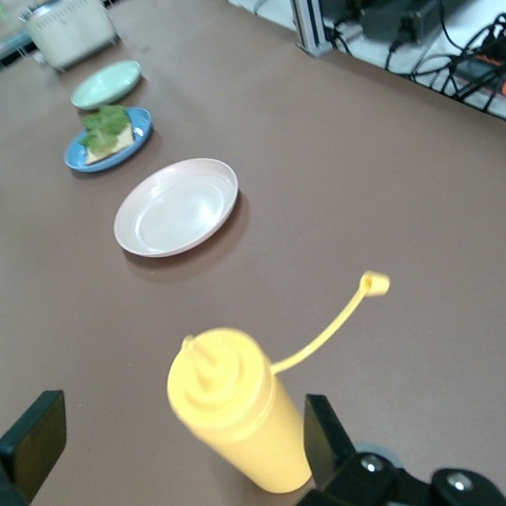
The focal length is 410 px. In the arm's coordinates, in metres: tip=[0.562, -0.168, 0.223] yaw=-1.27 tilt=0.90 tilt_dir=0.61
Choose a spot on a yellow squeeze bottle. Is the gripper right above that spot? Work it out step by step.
Yellow squeeze bottle: at (228, 394)
Where the gripper would land: (305, 504)
Offset right in the picture ≈ -0.001 m
Offset up in the picture ≈ 0.023 m
Picture right, in the arm's axes = (cos(yaw), sin(yaw)) = (cos(-1.27), sin(-1.27)) = (0.296, -0.955)
Picture up, in the arm's axes = (-sin(yaw), cos(yaw)) = (0.955, 0.296)
Move = offset right × picture right + offset up × picture up = -0.001 × (0.296, -0.955) + 0.023 × (0.955, 0.296) = (0.022, 0.008) m
Target = tip + move = (0.562, -0.168) + (0.022, 0.008) = (0.584, -0.160) m
Length of the move = √(0.022² + 0.008²) = 0.023 m
Lined up (within 0.02 m)? 0.023 ≥ 0.02, so no
